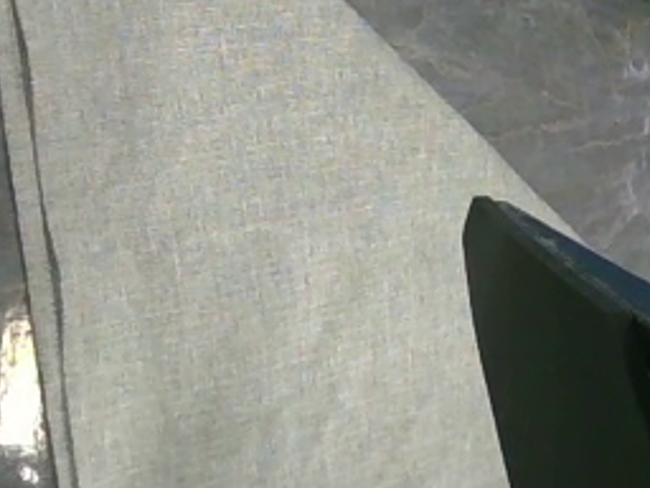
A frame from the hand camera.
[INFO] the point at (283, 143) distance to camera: 41.8 centimeters
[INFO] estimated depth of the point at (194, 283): 39.8 centimeters
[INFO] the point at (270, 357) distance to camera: 41.9 centimeters
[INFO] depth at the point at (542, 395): 12.6 centimeters
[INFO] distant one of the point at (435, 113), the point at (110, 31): the point at (435, 113)
